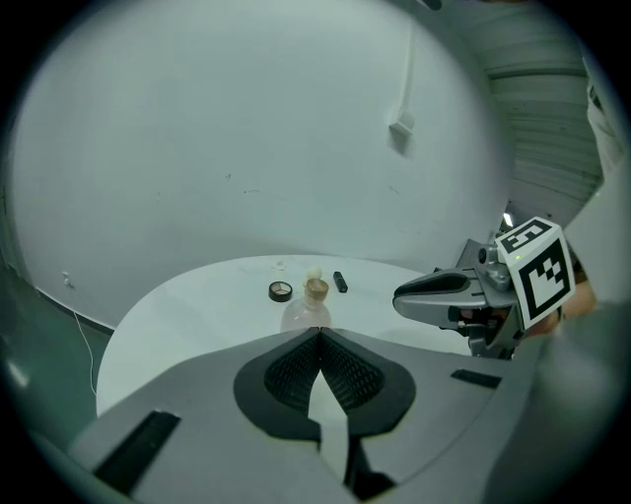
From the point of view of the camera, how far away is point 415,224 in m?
0.638

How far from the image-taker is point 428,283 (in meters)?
0.166

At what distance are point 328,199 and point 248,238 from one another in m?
0.296

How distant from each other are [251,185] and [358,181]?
352mm

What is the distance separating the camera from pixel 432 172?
54.5cm

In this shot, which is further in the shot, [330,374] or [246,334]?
[246,334]

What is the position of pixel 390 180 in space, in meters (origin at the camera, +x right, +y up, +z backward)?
(0.288, 0.283, -0.512)

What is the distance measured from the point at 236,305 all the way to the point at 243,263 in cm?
15.2

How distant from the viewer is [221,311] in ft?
0.725

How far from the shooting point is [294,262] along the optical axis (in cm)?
45.2

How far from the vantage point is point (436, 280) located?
0.161 m

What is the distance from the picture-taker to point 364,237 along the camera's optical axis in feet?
1.925

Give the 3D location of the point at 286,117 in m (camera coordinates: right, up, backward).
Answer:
(-0.089, 0.398, -0.343)

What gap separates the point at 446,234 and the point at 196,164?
1.235 m

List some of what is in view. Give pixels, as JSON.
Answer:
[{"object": "bottle", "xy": [310, 307]}]

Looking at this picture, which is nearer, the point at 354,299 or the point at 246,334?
the point at 246,334

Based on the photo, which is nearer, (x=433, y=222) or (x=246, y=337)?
(x=246, y=337)

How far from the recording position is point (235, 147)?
34.2 cm
